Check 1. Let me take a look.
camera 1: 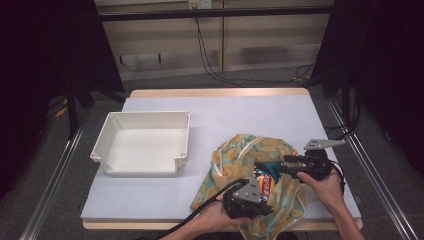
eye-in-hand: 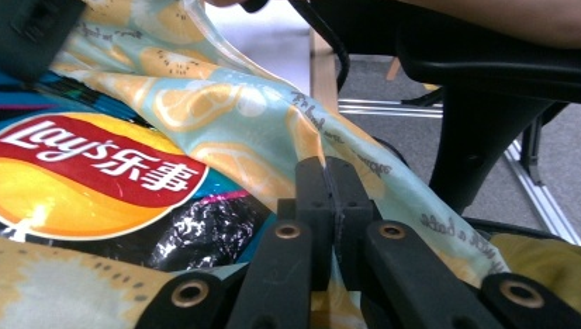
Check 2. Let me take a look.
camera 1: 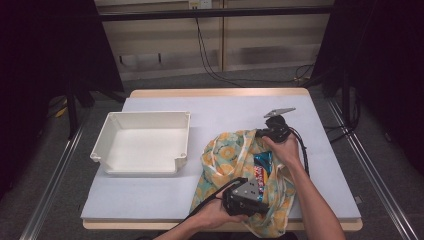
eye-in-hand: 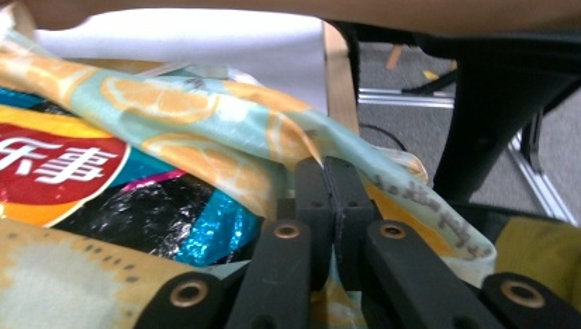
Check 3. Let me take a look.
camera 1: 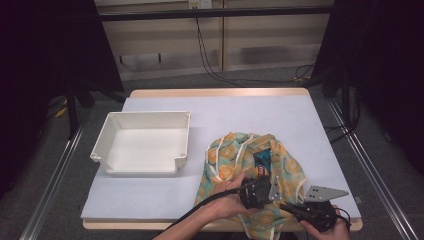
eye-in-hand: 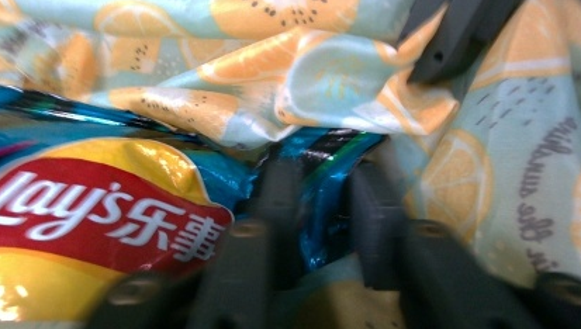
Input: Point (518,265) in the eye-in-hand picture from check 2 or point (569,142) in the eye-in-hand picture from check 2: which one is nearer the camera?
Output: Point (518,265) in the eye-in-hand picture from check 2.
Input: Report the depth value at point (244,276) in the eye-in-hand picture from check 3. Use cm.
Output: 5.6 centimeters.
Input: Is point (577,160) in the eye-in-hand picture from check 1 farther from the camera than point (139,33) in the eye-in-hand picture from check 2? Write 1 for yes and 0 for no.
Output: 1
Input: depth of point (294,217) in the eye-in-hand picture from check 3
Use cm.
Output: 7.4 centimeters.
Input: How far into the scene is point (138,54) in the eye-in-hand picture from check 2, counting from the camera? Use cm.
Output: 21.9 centimeters.
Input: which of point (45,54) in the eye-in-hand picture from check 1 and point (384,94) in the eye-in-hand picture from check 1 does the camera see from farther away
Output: Point (384,94) in the eye-in-hand picture from check 1.
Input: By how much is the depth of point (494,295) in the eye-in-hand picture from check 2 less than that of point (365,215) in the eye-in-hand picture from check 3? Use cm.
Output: 2.3 centimeters.
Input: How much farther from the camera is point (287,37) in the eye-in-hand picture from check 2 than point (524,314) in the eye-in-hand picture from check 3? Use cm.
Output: 19.7 centimeters.
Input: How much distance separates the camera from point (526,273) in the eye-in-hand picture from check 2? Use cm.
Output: 22.7 centimeters.
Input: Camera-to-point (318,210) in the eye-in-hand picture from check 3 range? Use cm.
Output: 8.9 centimeters.
